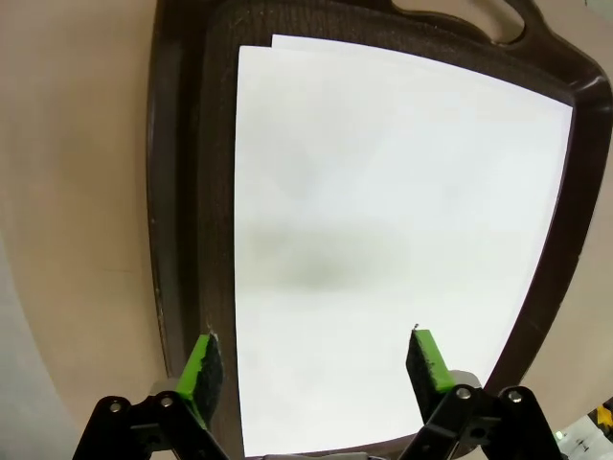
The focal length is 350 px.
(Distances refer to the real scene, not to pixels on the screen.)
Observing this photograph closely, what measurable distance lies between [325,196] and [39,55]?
17.2 cm

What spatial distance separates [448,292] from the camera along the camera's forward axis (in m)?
0.22

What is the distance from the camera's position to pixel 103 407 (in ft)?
0.27

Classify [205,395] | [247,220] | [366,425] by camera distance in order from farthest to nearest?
[366,425] → [247,220] → [205,395]

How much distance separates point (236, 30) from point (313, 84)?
4.5cm

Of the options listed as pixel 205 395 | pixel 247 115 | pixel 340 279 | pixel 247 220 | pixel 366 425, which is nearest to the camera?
pixel 205 395

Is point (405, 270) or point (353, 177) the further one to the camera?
point (405, 270)

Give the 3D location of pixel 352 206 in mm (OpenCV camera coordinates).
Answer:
(26, -15, 181)

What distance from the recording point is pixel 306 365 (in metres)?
0.22

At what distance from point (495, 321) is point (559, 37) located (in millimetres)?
213

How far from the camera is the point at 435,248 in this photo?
20.2 cm

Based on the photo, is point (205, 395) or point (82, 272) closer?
point (205, 395)

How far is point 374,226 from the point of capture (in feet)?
0.62

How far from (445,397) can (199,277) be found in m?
0.14

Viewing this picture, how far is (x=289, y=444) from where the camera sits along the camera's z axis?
253mm

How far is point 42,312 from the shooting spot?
0.18m

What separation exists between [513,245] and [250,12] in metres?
0.22

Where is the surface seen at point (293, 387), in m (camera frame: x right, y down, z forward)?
(-0.007, 0.107, 0.226)

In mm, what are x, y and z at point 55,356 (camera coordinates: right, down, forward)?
(-177, 87, 190)

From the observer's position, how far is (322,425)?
9.82 inches

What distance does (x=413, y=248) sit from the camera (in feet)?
0.65

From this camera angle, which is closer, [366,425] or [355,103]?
[355,103]

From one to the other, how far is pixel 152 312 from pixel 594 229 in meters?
0.36
